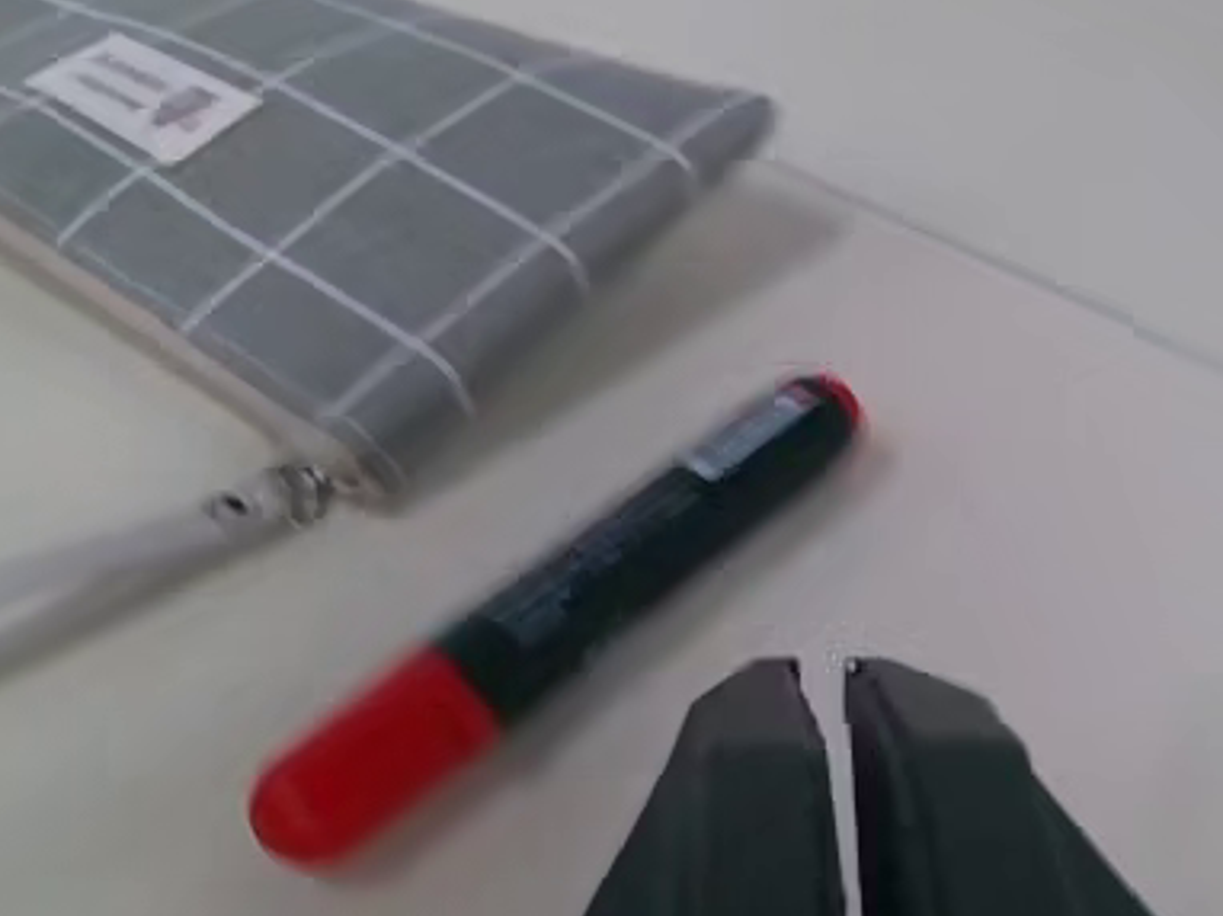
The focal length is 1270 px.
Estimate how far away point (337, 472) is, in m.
0.220
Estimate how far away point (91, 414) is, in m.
0.242
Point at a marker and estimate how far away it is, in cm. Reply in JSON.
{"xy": [437, 715], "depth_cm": 17.5}
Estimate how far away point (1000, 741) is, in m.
0.080
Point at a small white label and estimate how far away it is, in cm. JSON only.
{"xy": [123, 84], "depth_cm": 27.4}
